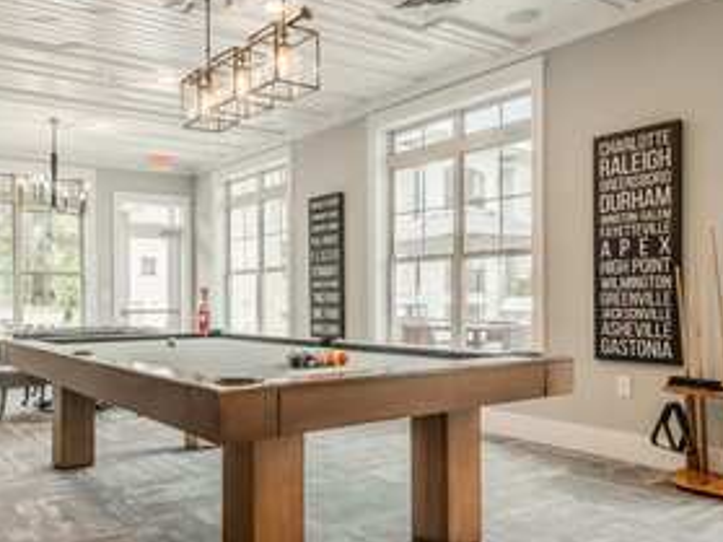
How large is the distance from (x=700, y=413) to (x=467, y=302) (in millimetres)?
2054

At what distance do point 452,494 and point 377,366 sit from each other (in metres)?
0.61

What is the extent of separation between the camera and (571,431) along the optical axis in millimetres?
4768

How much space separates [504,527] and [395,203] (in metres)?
3.73

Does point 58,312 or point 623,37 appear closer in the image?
point 623,37

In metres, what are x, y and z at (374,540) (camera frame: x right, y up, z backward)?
(0.03, -1.18, -2.95)

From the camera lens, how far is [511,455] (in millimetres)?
4597

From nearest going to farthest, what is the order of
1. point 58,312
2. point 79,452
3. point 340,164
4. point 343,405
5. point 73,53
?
1. point 343,405
2. point 79,452
3. point 73,53
4. point 340,164
5. point 58,312

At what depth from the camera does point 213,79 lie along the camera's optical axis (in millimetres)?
3414

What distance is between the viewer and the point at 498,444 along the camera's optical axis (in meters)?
4.92

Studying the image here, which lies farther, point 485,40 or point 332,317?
point 332,317

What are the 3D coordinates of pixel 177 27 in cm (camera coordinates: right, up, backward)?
(-124, 159, -441)

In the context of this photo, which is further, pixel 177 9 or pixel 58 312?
pixel 58 312

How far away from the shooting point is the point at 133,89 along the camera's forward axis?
5.66 metres

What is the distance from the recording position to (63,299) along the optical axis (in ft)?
26.4

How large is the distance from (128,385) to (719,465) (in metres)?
3.35

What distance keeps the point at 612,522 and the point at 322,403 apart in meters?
1.83

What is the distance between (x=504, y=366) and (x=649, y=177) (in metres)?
2.26

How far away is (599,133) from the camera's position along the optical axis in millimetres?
4719

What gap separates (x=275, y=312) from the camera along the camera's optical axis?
804 centimetres

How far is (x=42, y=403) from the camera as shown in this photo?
608cm

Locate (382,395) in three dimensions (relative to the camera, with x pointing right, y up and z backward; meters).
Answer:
(0.05, -0.43, -2.33)

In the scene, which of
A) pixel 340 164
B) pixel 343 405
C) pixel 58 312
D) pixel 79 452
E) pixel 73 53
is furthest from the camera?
pixel 58 312
